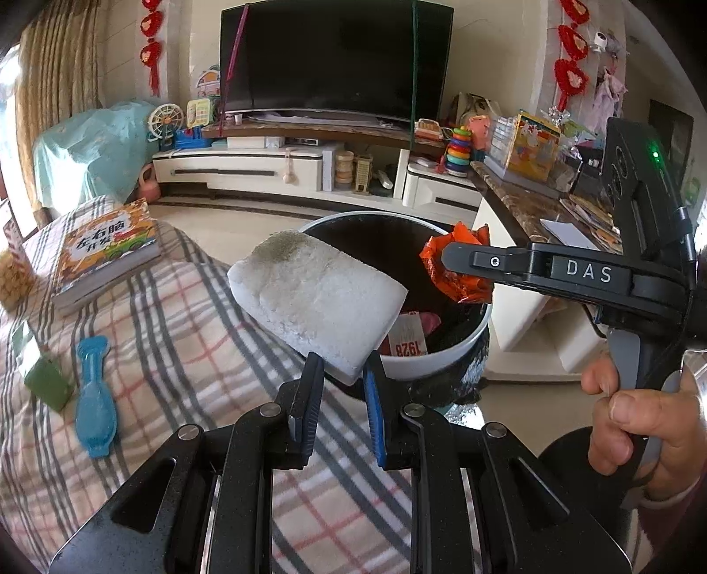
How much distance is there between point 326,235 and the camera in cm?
29.7

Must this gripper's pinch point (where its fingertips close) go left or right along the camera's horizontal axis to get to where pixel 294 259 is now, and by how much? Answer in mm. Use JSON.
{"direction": "left", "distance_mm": 22}

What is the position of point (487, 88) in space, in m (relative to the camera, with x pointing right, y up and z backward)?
(0.799, 1.096, -1.010)

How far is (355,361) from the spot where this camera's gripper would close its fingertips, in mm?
30

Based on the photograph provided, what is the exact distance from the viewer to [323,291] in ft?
0.391

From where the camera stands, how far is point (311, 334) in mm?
107

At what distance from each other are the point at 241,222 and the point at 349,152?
643 millimetres

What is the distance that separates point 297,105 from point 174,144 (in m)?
0.856

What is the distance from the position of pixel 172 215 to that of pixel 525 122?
170.8cm

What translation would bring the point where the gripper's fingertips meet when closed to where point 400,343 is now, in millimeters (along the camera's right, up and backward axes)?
(65, -23, -155)

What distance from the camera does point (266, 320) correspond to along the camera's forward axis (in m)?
0.116

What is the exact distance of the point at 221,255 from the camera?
1.089 m

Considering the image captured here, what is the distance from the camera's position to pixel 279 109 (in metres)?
1.209

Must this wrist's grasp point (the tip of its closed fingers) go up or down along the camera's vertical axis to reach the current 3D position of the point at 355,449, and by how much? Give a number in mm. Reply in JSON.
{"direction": "down", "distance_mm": 60}

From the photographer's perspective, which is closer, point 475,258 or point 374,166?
point 475,258

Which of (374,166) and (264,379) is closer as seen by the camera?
(264,379)

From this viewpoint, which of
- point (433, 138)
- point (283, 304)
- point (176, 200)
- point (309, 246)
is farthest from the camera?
point (176, 200)

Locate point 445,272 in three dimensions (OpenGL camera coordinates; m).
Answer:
(0.069, 0.012, -0.171)

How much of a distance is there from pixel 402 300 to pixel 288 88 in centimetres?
148.2

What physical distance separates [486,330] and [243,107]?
1.602m

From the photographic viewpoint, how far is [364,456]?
0.458ft

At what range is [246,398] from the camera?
0.516 feet

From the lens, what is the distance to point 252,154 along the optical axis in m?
1.216

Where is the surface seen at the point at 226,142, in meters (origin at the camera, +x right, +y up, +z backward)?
(-0.639, 0.830, -1.272)

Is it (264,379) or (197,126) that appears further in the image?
(197,126)

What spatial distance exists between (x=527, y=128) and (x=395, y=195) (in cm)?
78.0

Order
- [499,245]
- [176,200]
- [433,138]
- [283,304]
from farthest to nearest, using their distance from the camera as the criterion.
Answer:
[176,200]
[433,138]
[499,245]
[283,304]
